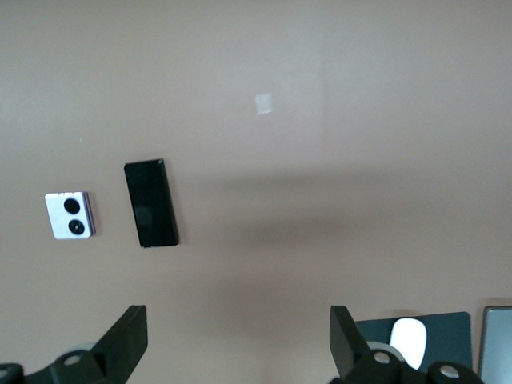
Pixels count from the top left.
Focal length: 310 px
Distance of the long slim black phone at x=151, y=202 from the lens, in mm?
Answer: 545 millimeters
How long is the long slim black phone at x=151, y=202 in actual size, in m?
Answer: 0.156 meters
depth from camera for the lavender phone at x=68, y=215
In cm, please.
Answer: 56.2 centimeters
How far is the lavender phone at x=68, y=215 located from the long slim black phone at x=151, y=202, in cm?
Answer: 16.2 centimeters
